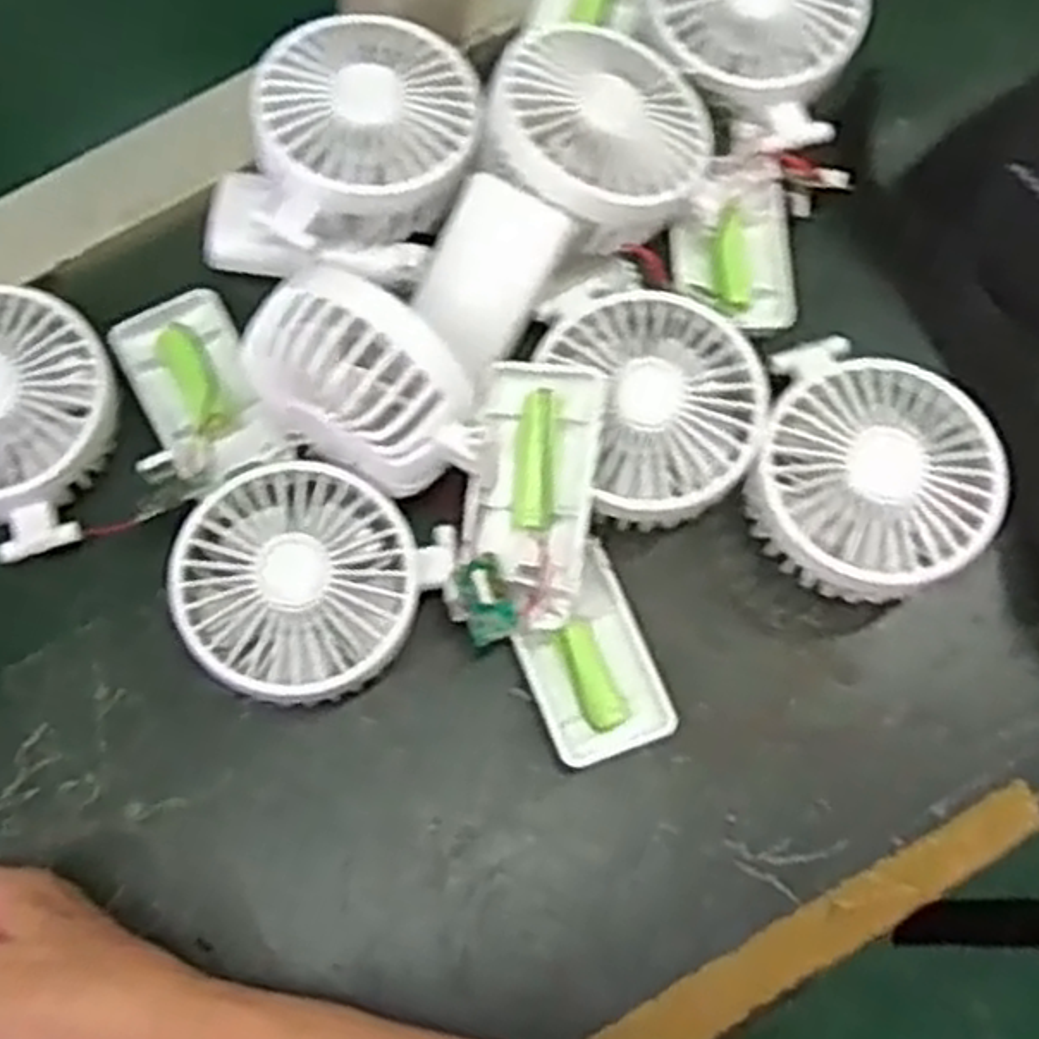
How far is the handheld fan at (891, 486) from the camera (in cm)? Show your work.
Edges: (845, 339), (845, 602)
Actual span ≈ 10.1 cm
Apparent span = 602 - 339 = 263 px
Focal length ≈ 1190 px
Distance from the camera = focal length · actual span / apparent span = 1190 · 10.1 / 263 = 45.7 cm
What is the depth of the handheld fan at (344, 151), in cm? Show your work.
Edges: (220, 180), (462, 179)
Actual span ≈ 9.8 cm
Apparent span = √((462 - 220)² + (180 - 179)²) = 242 px
Distance from the camera = focal length · actual span / apparent span = 1190 · 9.8 / 242 = 48.2 cm
